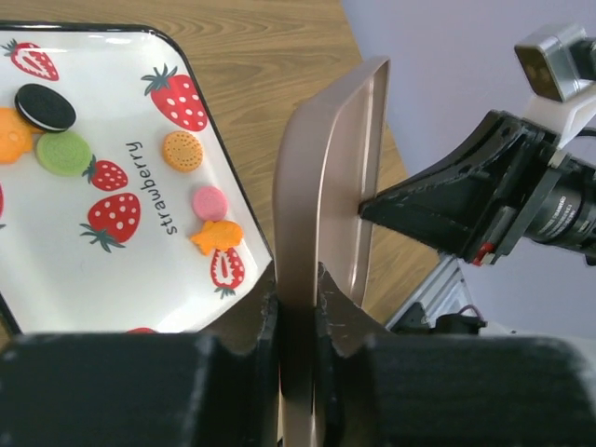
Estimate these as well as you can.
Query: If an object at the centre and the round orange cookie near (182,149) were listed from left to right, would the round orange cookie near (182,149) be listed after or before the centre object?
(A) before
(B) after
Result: (A)
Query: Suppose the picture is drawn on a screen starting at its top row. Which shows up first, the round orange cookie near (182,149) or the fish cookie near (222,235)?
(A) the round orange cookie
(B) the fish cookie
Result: (A)
